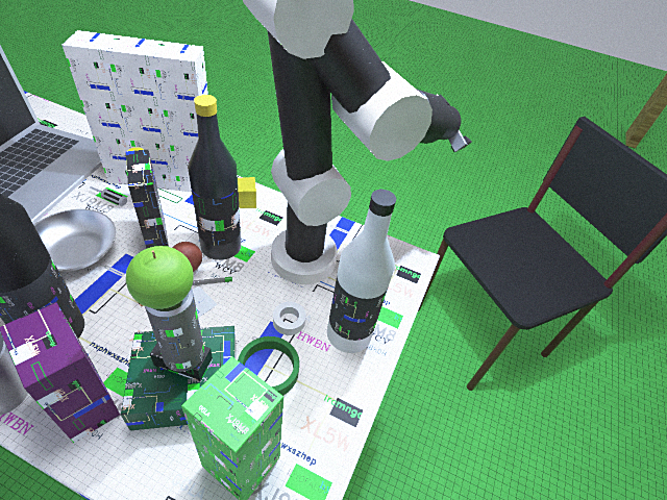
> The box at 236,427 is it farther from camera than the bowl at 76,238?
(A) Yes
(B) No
B
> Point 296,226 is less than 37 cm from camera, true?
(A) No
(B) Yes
A
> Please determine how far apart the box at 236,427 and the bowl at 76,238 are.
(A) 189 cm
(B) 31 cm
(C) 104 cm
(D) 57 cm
D
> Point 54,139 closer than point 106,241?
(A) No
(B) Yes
A
